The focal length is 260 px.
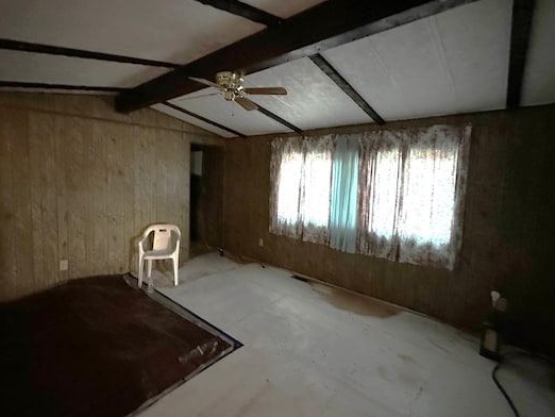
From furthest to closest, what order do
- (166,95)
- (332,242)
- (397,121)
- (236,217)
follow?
(236,217)
(332,242)
(397,121)
(166,95)

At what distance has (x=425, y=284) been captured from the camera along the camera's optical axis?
9.93ft

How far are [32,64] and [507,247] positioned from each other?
14.3ft

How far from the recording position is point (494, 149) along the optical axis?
2556mm

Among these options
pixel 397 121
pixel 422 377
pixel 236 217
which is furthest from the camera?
pixel 236 217

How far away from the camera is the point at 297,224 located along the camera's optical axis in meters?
3.97

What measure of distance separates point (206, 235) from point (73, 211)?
2.56m

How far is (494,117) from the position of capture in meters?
2.54

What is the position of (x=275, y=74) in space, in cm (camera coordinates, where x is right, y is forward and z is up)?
(-2, 226, 119)

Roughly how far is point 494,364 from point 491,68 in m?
2.30

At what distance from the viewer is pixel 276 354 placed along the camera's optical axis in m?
2.27

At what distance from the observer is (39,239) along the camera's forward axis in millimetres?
2937

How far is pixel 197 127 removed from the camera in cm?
435

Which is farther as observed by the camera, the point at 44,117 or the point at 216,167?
the point at 216,167

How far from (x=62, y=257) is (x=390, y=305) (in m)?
4.05

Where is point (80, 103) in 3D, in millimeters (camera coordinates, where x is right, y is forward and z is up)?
(-2523, 3084, 1340)

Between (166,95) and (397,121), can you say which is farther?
(397,121)

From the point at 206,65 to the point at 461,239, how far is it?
290cm

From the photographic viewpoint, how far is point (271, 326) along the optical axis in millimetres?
2681

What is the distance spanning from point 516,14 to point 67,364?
3566mm

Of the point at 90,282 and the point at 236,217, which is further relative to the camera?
the point at 236,217

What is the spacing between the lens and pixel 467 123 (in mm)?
2639

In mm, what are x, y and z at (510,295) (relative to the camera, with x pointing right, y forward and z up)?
(2092, 2577, -770)
